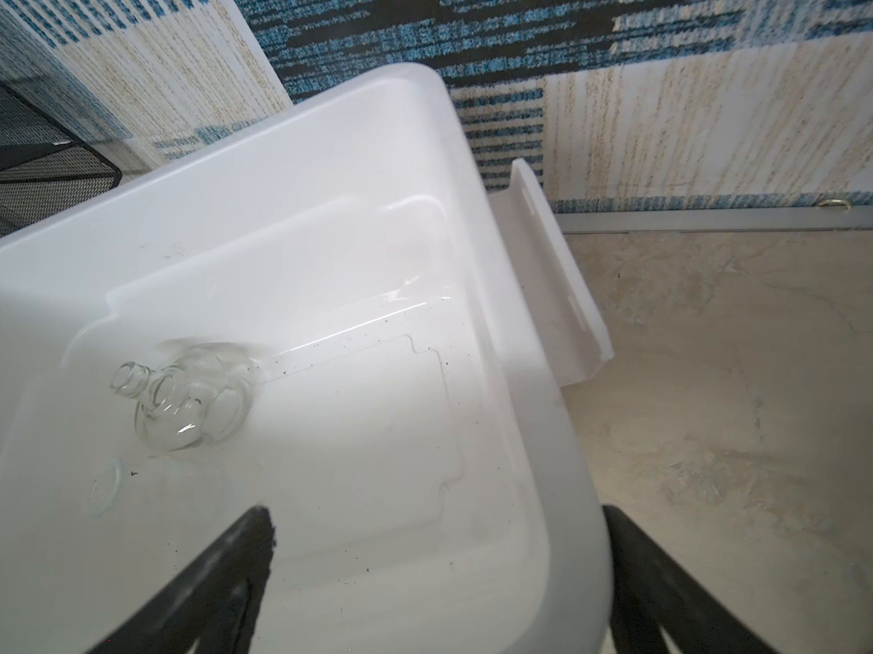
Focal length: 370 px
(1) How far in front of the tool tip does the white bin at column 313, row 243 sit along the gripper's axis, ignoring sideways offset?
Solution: 19.2 centimeters.
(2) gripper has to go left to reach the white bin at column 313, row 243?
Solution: Yes.
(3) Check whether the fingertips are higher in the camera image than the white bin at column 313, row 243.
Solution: No.
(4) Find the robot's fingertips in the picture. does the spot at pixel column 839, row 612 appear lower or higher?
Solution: Lower.
